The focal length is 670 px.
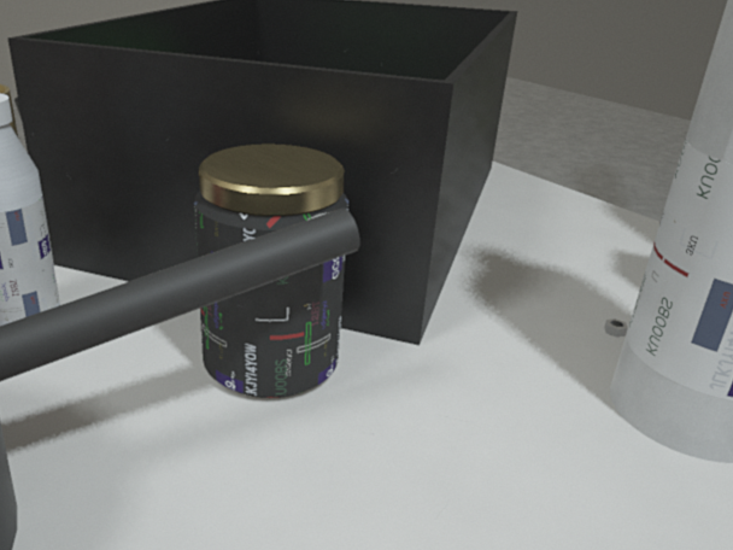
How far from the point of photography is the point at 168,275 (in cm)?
28.3

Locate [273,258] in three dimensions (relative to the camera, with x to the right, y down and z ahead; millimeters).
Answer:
(-42, -7, 298)

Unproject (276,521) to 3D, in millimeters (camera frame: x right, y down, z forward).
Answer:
(-42, 114, 307)

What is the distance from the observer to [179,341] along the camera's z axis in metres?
0.430

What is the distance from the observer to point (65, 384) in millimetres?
382

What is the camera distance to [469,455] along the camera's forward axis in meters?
0.359

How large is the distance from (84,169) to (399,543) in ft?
1.088

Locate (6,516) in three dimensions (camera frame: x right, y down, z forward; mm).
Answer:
(-153, 103, 271)

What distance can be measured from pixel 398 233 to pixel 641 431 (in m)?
0.177

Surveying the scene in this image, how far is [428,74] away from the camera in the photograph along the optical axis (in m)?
0.761

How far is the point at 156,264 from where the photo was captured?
481 millimetres

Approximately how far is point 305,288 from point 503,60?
0.407 m

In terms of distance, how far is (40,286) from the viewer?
16.21 inches

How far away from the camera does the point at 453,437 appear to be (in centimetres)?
37.0

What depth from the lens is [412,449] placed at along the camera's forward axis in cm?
35.9

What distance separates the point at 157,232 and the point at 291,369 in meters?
0.166
